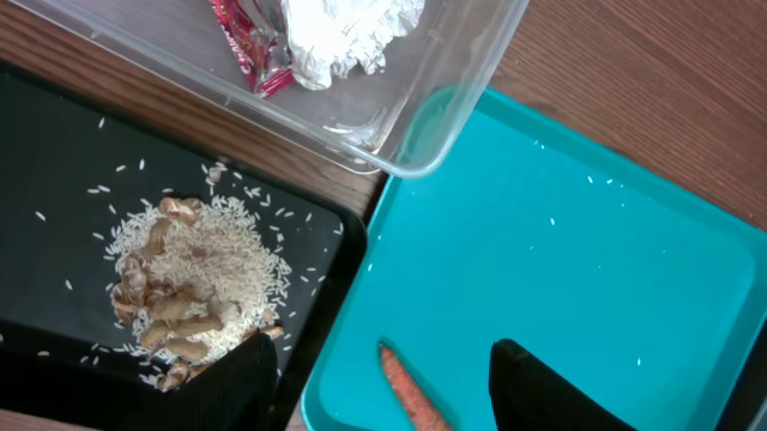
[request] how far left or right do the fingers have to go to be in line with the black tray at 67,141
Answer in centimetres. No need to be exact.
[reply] Maybe 20 centimetres left.
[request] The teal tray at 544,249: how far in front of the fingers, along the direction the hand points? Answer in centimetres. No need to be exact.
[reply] Close to 21 centimetres.
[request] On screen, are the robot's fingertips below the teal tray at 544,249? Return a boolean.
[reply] True.
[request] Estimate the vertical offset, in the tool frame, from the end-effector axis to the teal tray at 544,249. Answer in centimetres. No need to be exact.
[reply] The gripper should go 10 centimetres down.
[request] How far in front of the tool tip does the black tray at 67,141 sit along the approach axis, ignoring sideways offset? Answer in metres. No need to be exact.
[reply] Close to 0.17 metres.
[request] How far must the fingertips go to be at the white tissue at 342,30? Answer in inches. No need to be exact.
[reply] About 8 inches from the white tissue at 342,30.
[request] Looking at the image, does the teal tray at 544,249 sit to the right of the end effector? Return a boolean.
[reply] True
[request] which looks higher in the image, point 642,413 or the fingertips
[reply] In the image, the fingertips appear higher than point 642,413.
